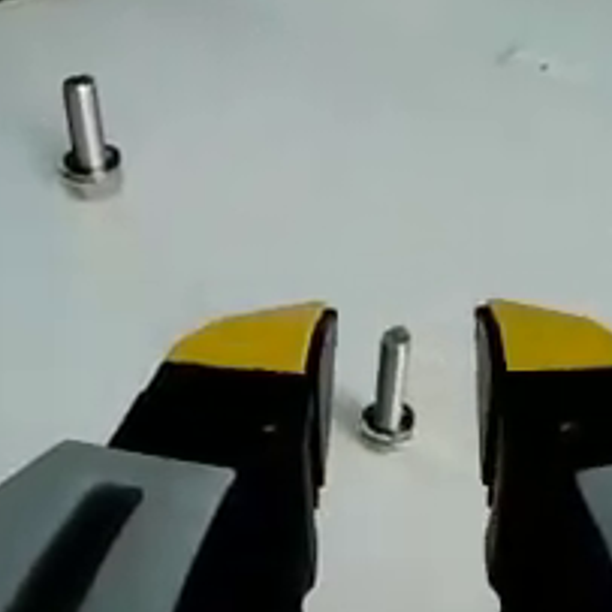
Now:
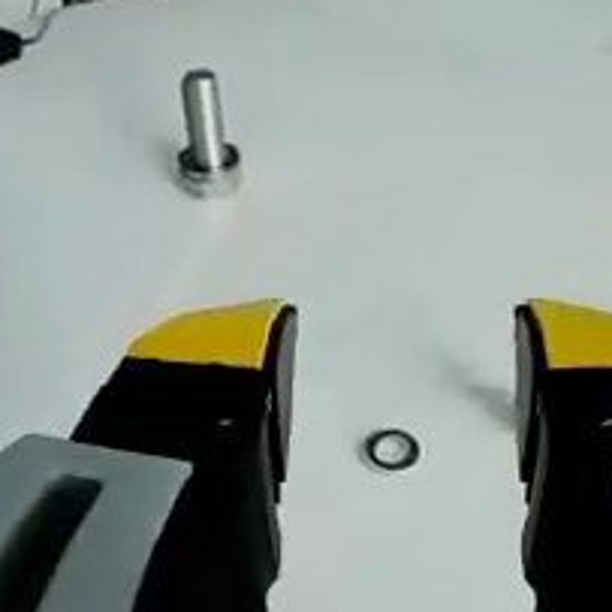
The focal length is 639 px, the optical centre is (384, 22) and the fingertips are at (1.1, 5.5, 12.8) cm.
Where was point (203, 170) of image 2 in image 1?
[84, 171]
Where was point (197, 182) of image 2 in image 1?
[79, 183]
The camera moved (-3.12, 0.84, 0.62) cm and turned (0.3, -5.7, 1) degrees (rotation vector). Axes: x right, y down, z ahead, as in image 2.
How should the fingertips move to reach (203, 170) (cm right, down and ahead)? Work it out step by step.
Same point in image 1: (84, 171)
Lens distortion: too large to triangulate
Depth by eye ≈ 31.2 cm
Right of the camera ≈ -9.3 cm
Down from the camera ≈ 7.6 cm
Offset = (right, down, depth) − fingertips = (-9.3, 7.6, 31.2) − (1.1, 5.5, 12.8) = (-10.4, 2.1, 18.4) cm
Between the fingers? no
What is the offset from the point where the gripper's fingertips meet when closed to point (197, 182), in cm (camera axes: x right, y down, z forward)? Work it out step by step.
Same point in image 1: (79, 183)
Lens distortion: too large to triangulate
Depth by eye ≈ 30.9 cm
Right of the camera ≈ -9.5 cm
Down from the camera ≈ 8.1 cm
Offset = (right, down, depth) − fingertips = (-9.5, 8.1, 30.9) − (1.1, 5.5, 12.8) = (-10.6, 2.6, 18.1) cm
Between the fingers? no
